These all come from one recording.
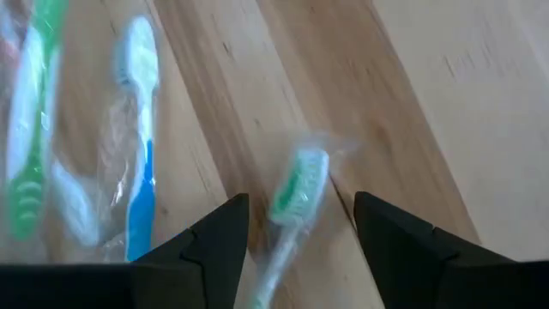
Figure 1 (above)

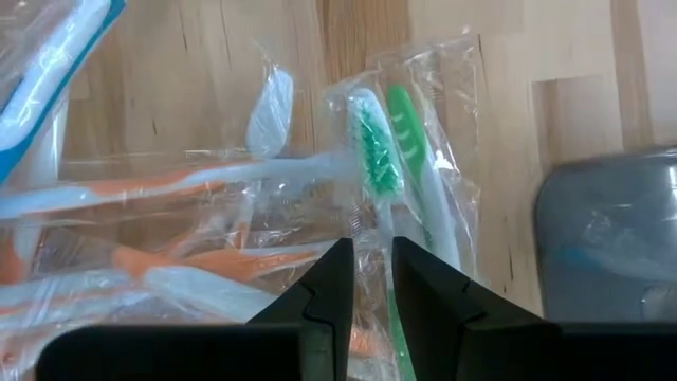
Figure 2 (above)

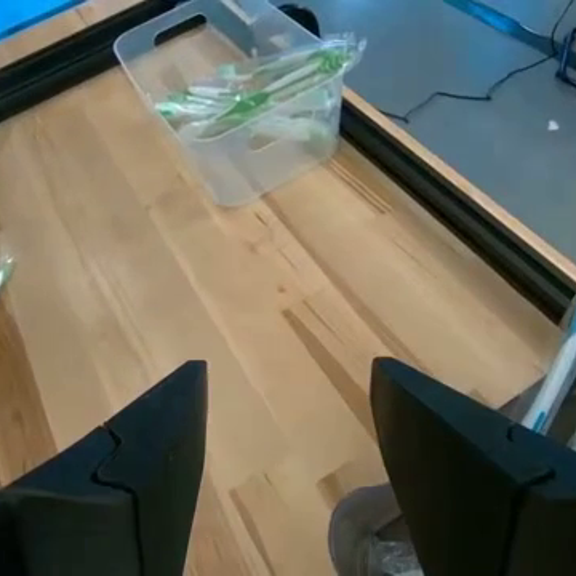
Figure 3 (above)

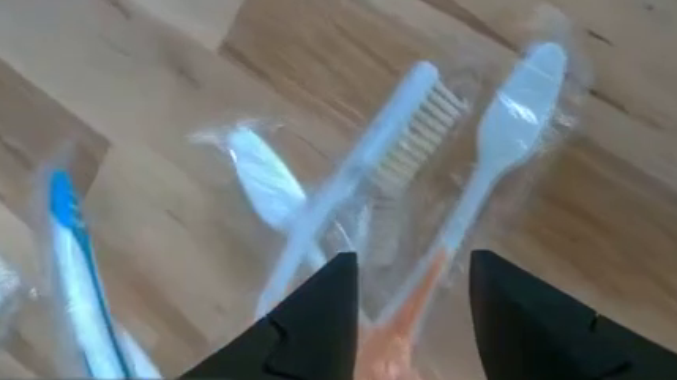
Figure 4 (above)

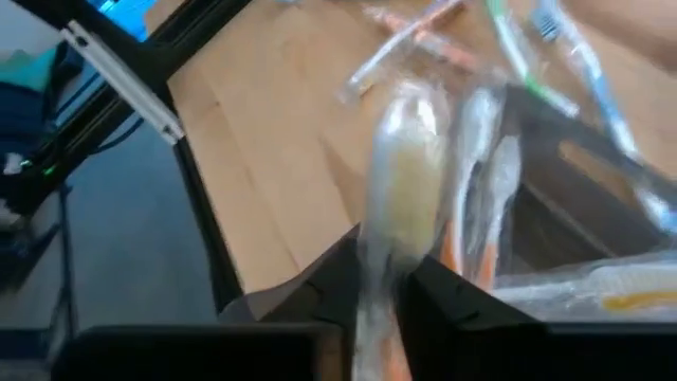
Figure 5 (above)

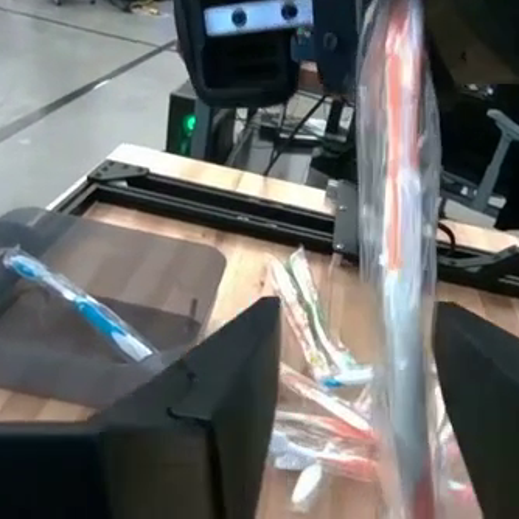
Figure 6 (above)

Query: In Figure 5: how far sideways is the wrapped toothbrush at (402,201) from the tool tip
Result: 0.4 centimeters to the right
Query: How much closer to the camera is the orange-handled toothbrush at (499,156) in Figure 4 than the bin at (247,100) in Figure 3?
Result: 29.7 centimeters
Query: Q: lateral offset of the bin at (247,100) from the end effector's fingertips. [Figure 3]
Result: 1.3 centimeters to the left
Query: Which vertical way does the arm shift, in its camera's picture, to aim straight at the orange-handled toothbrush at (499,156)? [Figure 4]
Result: up
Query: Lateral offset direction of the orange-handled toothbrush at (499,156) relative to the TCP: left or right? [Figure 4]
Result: right
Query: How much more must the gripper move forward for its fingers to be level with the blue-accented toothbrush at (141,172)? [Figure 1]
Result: 1.6 centimeters
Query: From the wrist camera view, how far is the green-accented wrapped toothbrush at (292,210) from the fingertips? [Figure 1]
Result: 0.8 centimeters
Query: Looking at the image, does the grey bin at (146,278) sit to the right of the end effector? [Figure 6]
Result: no
